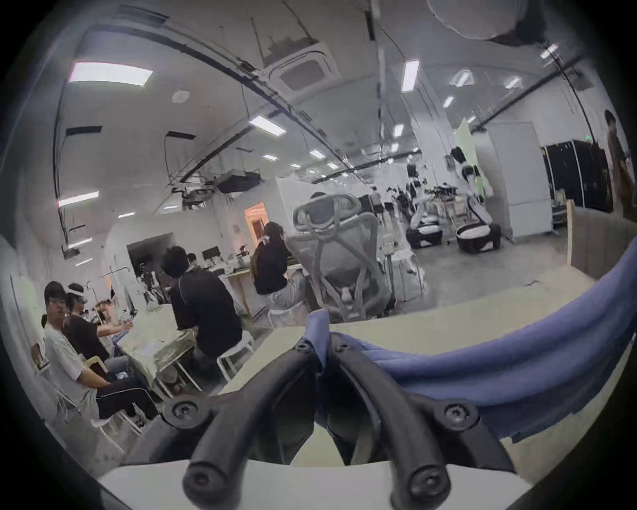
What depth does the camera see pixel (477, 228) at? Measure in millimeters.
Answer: 2097 mm
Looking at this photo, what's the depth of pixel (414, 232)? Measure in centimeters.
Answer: 317.5 cm
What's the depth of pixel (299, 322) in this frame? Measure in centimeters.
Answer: 142.3 cm
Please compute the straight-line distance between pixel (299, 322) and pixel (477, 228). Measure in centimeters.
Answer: 271.5 cm
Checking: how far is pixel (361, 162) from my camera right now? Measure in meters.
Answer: 6.738 m
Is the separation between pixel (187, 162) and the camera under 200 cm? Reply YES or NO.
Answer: NO
